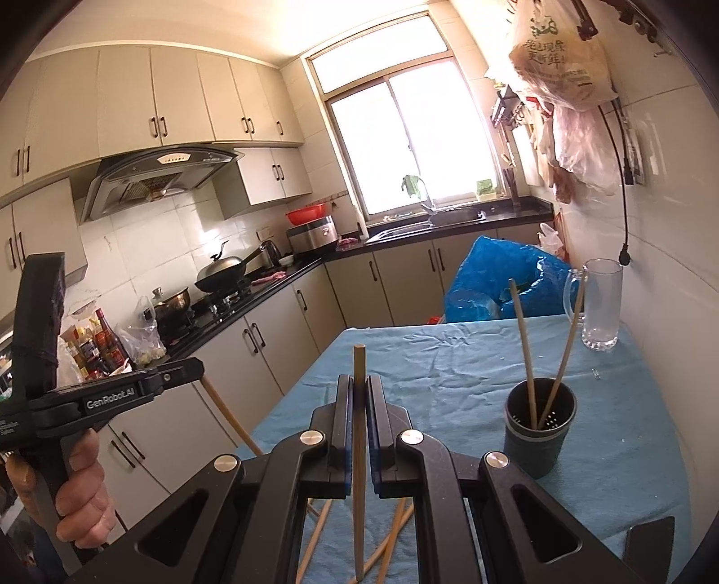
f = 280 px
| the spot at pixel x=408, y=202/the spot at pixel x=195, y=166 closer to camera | the spot at pixel x=195, y=166 |
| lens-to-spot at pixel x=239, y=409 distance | 4 feet |
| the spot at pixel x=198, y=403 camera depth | 3 feet |
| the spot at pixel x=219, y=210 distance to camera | 6 feet |
